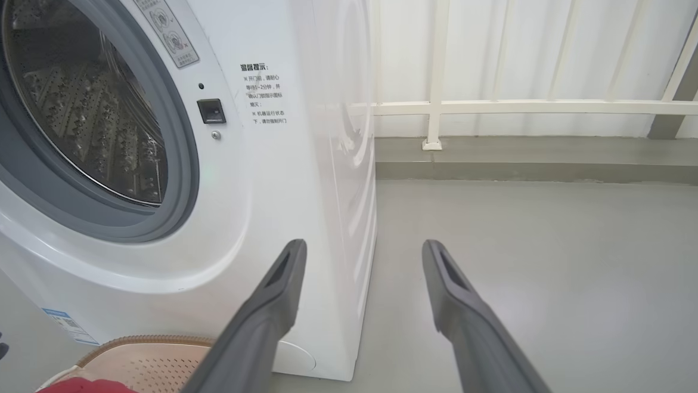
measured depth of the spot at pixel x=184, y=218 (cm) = 35.8
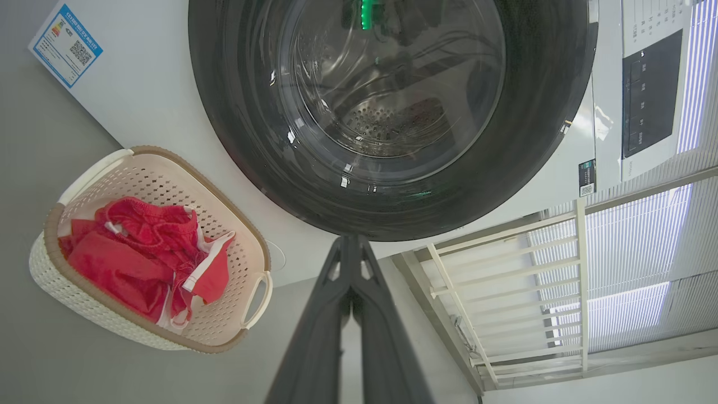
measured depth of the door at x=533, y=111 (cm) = 35.5
